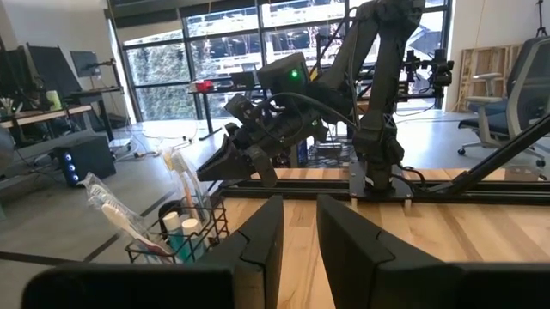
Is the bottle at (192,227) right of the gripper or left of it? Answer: left
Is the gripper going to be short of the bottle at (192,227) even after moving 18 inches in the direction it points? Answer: no
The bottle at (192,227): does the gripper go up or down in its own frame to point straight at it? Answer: down
